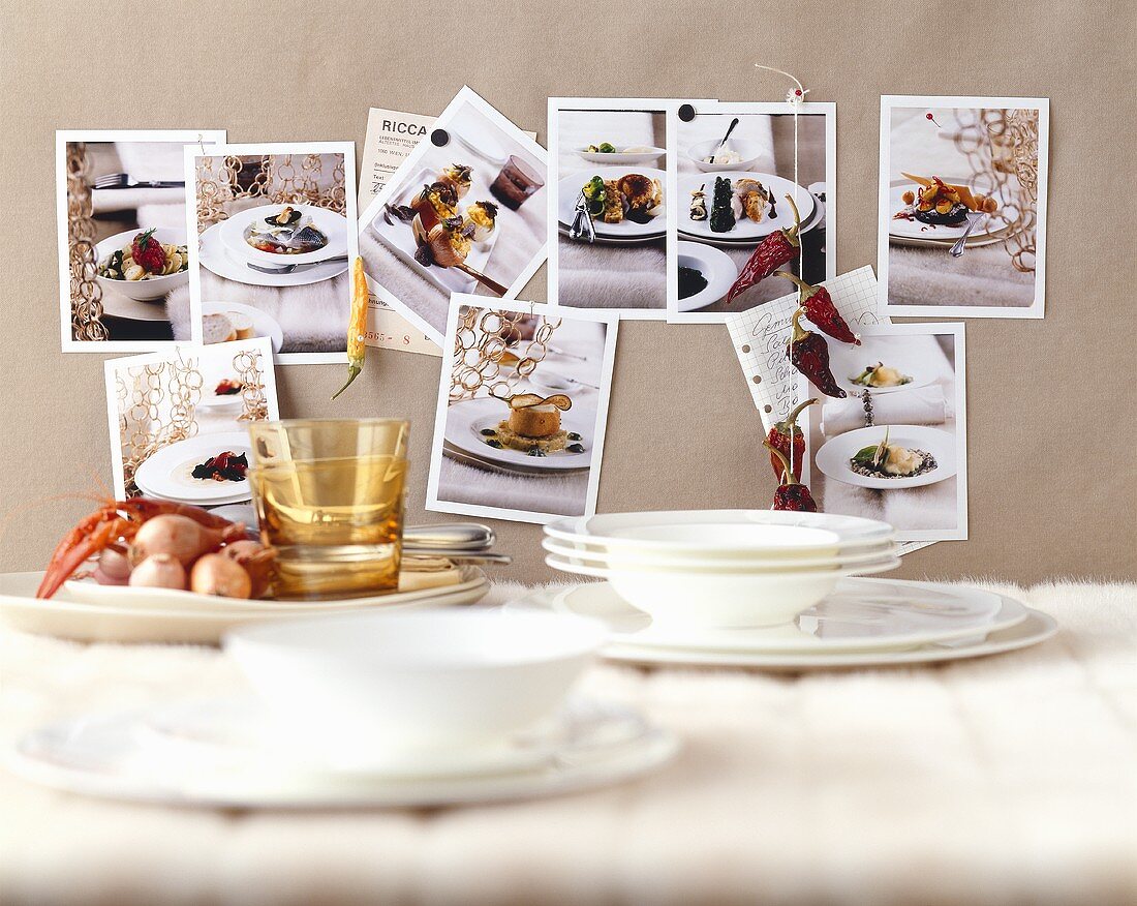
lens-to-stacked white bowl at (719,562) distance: 100 centimeters
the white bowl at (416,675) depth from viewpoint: 73 centimeters
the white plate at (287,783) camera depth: 73 centimeters
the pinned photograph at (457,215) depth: 140 centimeters
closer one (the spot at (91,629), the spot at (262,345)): the spot at (91,629)
